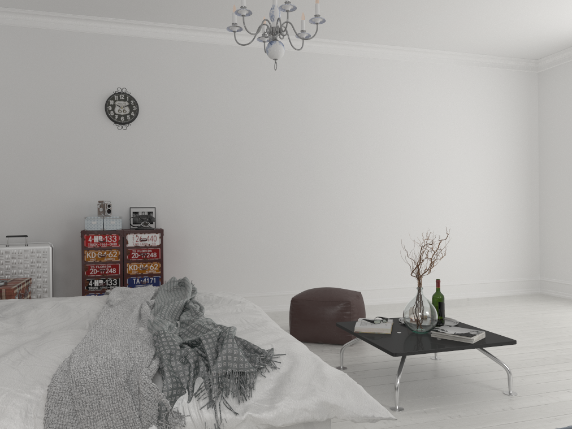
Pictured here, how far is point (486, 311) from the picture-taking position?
5.39 meters

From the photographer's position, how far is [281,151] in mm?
5558

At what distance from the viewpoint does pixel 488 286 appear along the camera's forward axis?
634cm

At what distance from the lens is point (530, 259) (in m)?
6.54

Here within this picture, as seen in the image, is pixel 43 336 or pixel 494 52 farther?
pixel 494 52

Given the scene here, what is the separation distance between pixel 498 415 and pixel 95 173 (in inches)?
162

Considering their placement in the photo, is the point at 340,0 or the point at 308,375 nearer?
the point at 308,375

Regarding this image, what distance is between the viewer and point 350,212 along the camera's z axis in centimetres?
580

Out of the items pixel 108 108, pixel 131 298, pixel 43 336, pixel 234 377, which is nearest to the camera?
pixel 234 377

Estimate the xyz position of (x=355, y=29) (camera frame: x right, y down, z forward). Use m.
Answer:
(0.74, -1.97, 5.34)

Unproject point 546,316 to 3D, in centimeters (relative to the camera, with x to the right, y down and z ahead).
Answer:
(265, 104, 510)

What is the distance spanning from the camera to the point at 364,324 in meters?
3.24

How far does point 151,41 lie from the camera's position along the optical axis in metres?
5.15

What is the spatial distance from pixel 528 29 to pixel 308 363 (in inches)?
196

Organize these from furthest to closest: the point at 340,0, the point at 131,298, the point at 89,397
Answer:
the point at 340,0 → the point at 131,298 → the point at 89,397

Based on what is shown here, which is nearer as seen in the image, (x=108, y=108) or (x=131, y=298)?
(x=131, y=298)

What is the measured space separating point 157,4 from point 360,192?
292cm

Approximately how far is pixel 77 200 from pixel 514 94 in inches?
213

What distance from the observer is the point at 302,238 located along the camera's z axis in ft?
18.5

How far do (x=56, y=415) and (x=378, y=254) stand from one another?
184 inches

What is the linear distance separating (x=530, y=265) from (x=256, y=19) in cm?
462

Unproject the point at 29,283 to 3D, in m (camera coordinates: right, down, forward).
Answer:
(-2.12, 0.57, 4.13)

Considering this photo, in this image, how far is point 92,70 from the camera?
499 cm
